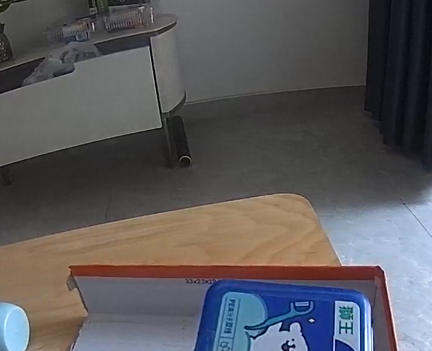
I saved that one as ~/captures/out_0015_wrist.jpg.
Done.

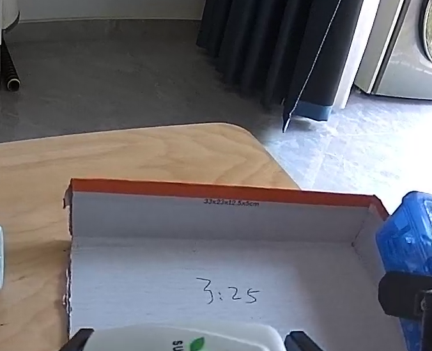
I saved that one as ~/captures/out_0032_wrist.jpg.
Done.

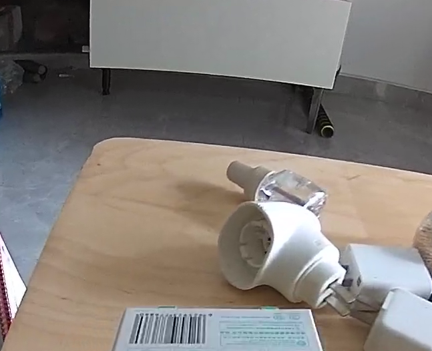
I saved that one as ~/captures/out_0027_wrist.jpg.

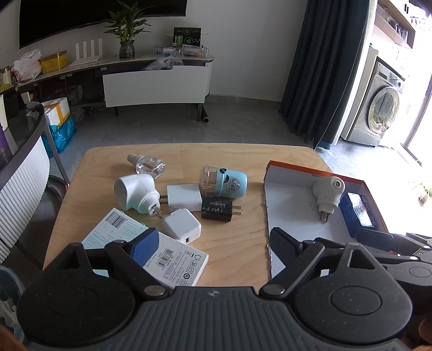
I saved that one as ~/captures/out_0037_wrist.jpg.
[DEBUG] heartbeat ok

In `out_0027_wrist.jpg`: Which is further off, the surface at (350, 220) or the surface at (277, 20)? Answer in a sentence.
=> In terms of distance to the camera, between the surface at (350, 220) and the surface at (277, 20) the larger belongs to the surface at (277, 20).
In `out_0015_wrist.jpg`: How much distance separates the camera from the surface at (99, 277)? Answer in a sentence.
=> The estimated depth of the surface at (99, 277) from the camera is 31.6 cm.
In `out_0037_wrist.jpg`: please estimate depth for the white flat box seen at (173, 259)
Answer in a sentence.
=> The white flat box seen at (173, 259) is at a depth of 21.8 cm.
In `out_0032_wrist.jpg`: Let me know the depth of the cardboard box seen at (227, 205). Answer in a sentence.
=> The camera is separated from the cardboard box seen at (227, 205) by 32.4 cm.
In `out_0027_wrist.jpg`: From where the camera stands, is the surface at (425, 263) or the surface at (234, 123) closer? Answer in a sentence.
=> Between the surface at (425, 263) and the surface at (234, 123), the one more in the foreground is the surface at (425, 263).
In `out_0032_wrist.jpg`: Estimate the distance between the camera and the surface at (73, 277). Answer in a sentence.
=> The distance from the camera to the surface at (73, 277) is 28.3 cm.
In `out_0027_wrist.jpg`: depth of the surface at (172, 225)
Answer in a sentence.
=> The depth of the surface at (172, 225) is 34.8 cm.
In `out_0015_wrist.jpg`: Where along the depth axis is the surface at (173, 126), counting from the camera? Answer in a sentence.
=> The estimated depth of the surface at (173, 126) from the camera is 154.6 cm.
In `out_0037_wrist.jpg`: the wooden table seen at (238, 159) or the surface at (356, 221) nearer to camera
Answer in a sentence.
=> Looking at the wooden table seen at (238, 159) and the surface at (356, 221), the camera sits closer to the surface at (356, 221).
